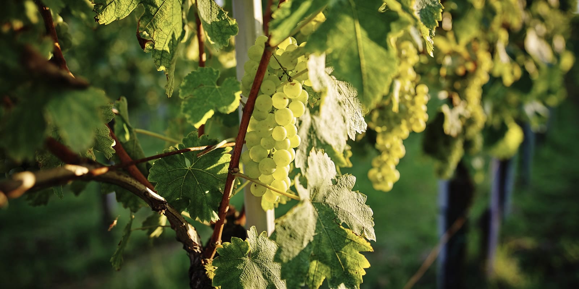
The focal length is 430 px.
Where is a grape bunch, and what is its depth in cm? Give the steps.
Position in the image: (274, 117)
Edge pixels: (266, 209), (281, 43)
Span in the image = √((281 − 266)² + (209 − 43)²) = 167 px
Physical span ≈ 15.1 cm
Depth = focal length × physical span / span in the image = 430 × 15.1 / 167 = 38.9 cm
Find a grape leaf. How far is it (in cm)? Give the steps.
Position in the image: (330, 115)
Edge pixels: (324, 55), (332, 159)
Span in the image = √((332 − 324)² + (159 − 55)²) = 104 px
Physical span ≈ 8.3 cm
Depth = focal length × physical span / span in the image = 430 × 8.3 / 104 = 34.3 cm
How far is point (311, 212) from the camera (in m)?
0.386
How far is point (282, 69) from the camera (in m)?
0.391
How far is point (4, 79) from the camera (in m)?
0.246
